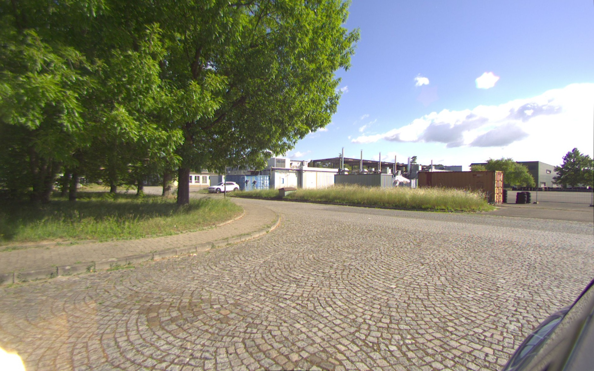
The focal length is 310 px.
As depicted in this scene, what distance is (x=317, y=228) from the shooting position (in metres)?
10.4

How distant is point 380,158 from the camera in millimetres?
77926

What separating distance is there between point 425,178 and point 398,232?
1982 cm

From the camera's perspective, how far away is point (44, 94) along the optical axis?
4.80 metres

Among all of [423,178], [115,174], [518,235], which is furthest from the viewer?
[423,178]

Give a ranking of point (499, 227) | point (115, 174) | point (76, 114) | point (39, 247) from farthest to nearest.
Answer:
point (115, 174) > point (499, 227) > point (39, 247) > point (76, 114)

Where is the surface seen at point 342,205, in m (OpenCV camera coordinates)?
(3.48, 1.60, 21.55)

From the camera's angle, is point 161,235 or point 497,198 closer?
point 161,235

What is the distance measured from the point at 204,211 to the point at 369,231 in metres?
6.27

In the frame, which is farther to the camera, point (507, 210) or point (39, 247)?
point (507, 210)

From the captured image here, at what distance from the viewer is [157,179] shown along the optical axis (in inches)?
1059

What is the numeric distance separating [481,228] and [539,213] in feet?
30.3

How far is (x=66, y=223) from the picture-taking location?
7573 mm

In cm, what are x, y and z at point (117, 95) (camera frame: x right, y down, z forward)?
(-350, -166, 614)

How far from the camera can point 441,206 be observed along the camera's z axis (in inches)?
764

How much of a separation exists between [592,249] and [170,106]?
1026cm

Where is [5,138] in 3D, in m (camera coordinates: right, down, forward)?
(-11.50, -1.66, 12.27)

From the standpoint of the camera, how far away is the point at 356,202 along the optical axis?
2340 cm

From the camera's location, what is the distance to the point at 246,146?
507 inches

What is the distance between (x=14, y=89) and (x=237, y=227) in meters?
6.13

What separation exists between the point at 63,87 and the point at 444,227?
1141 cm

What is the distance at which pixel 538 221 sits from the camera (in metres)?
13.0

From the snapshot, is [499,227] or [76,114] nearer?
[76,114]
